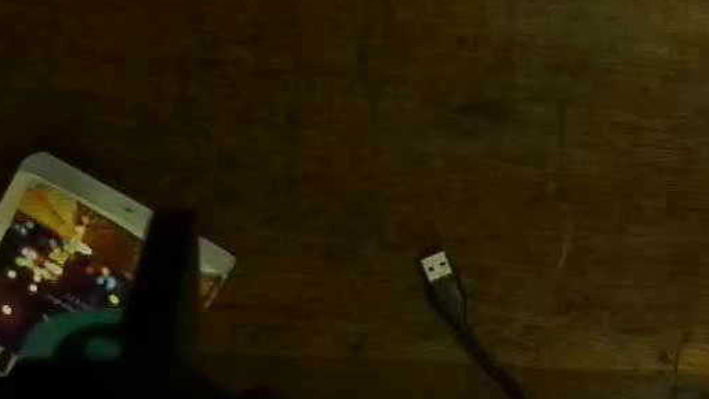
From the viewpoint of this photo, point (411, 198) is 50.0 cm away.
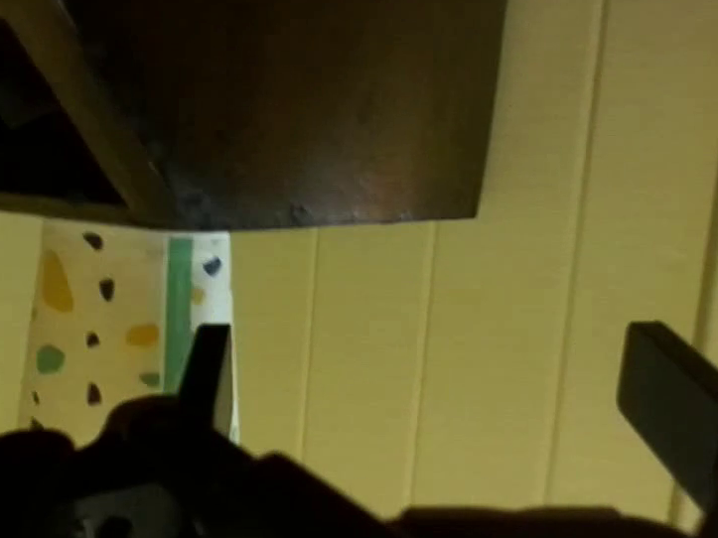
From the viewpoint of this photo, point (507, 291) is 43.4 cm away.
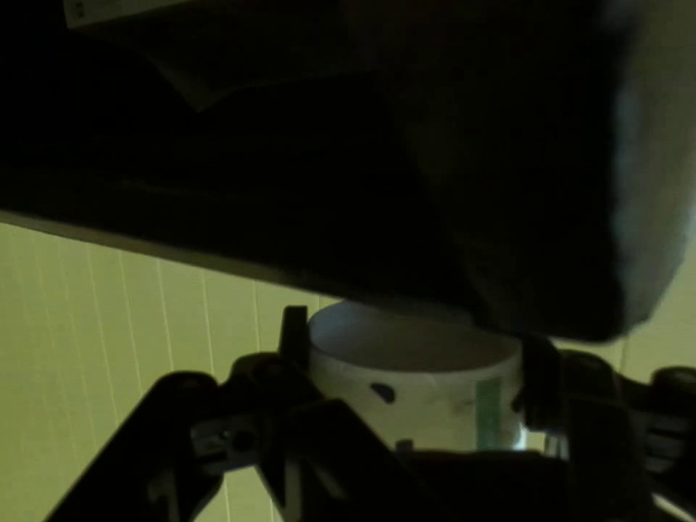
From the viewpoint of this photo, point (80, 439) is 88.5 cm away.
